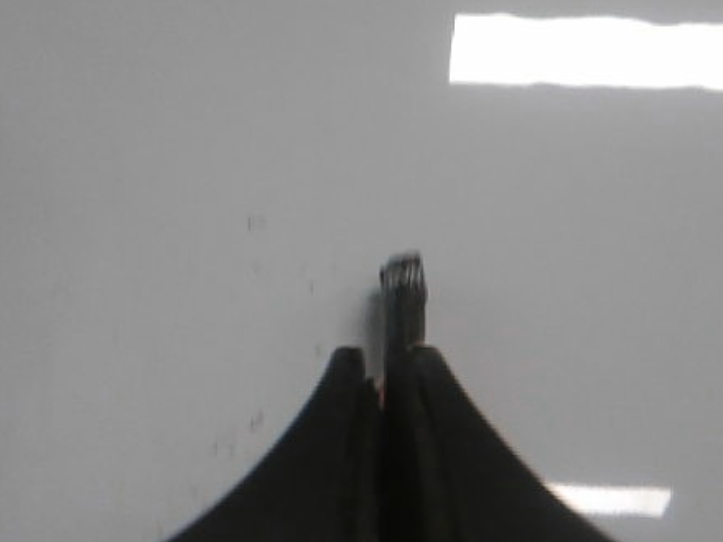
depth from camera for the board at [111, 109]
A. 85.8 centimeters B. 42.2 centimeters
B
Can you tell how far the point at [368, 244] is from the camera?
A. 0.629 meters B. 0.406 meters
B
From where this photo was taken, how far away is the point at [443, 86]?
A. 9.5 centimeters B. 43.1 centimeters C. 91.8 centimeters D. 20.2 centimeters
B
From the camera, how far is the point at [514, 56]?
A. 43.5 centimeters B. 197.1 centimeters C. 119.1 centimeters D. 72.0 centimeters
A
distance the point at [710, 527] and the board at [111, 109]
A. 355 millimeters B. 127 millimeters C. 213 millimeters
A
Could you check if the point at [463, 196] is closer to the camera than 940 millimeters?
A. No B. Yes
B
